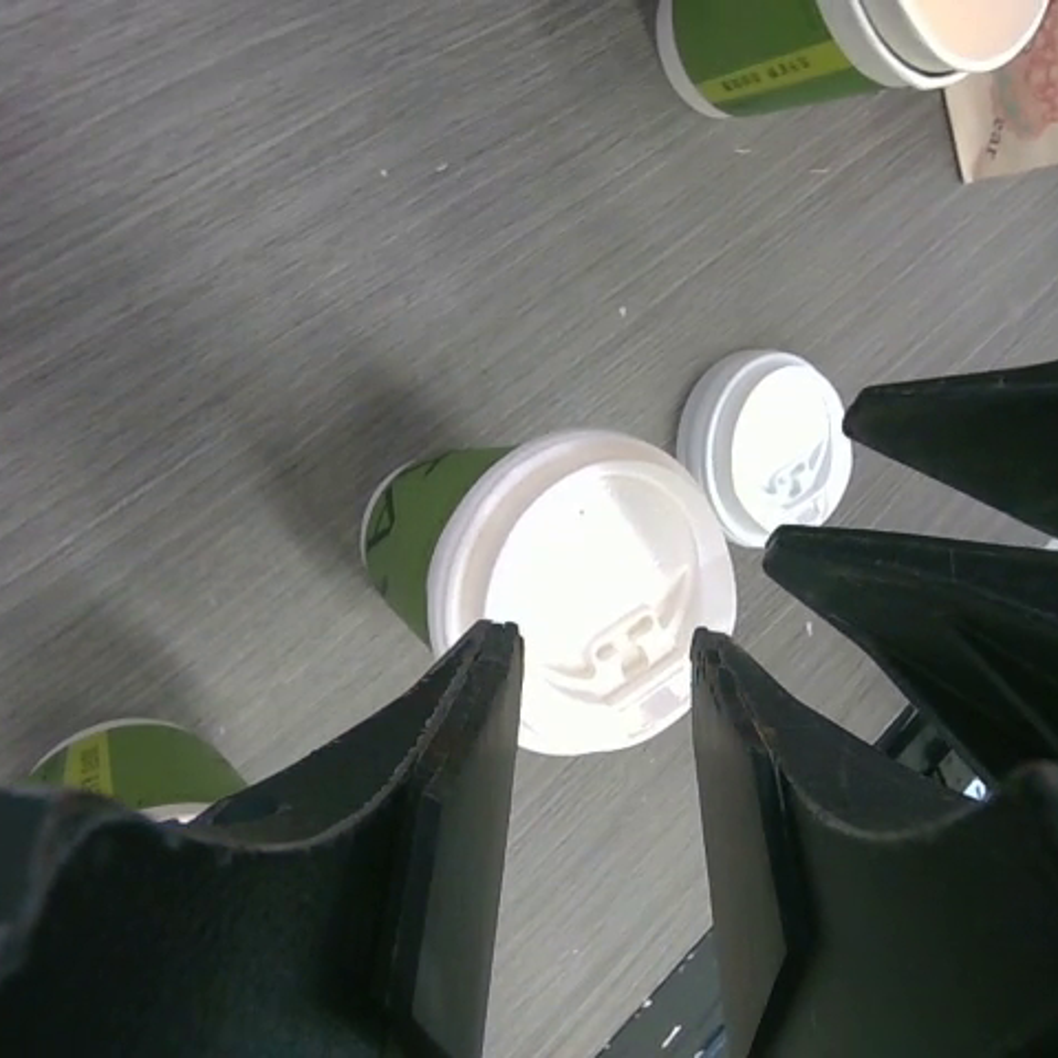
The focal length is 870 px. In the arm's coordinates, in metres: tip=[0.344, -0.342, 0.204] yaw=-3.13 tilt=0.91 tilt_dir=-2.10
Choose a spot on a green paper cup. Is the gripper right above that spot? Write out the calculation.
Green paper cup: at (150, 765)
Where the gripper would land: (428, 571)
Offset right in the picture ≈ -0.060 m
Offset up in the picture ≈ -0.055 m
Picture right, in the arm's axes = (cos(yaw), sin(yaw)) = (cos(-3.13), sin(-3.13)) = (-1.000, -0.012)
Picture up, in the arm's axes = (-sin(yaw), cos(yaw)) = (0.012, -1.000)
Move = offset right · picture right + offset up · picture up = -0.060 · (-1.000, -0.012) + (-0.055) · (0.012, -1.000) = (0.059, 0.056) m
Target = tip + move = (0.344, -0.342) + (0.059, 0.056) = (0.403, -0.286) m
Length of the move = √(0.059² + 0.056²) = 0.081 m
Lined up (within 0.02 m)? 0.081 ≥ 0.02, so no
